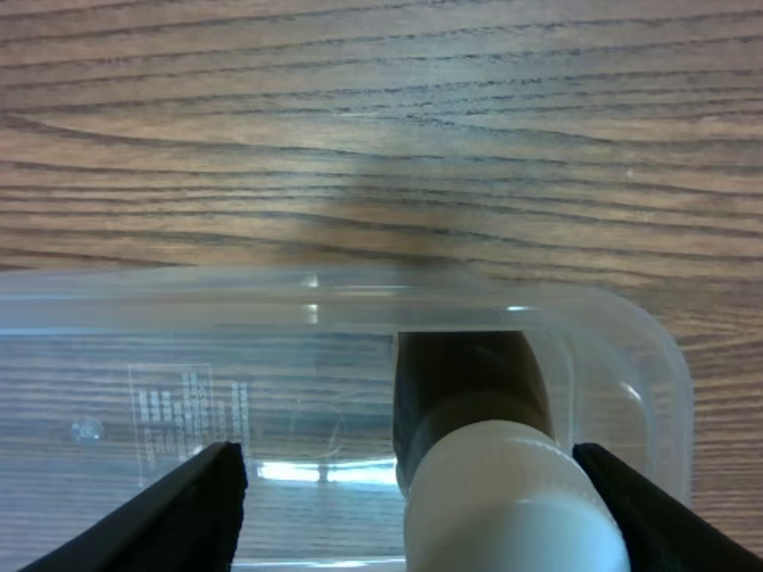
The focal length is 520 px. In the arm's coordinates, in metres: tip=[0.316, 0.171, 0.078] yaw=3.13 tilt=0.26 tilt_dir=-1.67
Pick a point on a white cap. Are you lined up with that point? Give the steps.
White cap: at (506, 509)
Going straight down, the gripper lands at: (393, 343)
Error right in the picture ≈ 0.014 m
Error up in the picture ≈ 0.010 m, after correcting for the viewing angle (in raw pixels, the point is below the landing spot)
Picture right, in the arm's axes = (cos(yaw), sin(yaw)) = (cos(3.13), sin(3.13)) = (-1.000, 0.012)
Picture up, in the arm's axes = (-sin(yaw), cos(yaw)) = (-0.012, -1.000)
Move = error right × picture right + error up × picture up = 0.014 × (-1.000, 0.012) + 0.010 × (-0.012, -1.000) = (-0.014, -0.010) m
Target = tip + move = (0.316, 0.171) + (-0.014, -0.010) = (0.302, 0.161) m
Distance to move = √((-0.014)² + (-0.010)²) = 0.017 m
Lined up (within 0.02 m)? 0.017 < 0.02, so yes
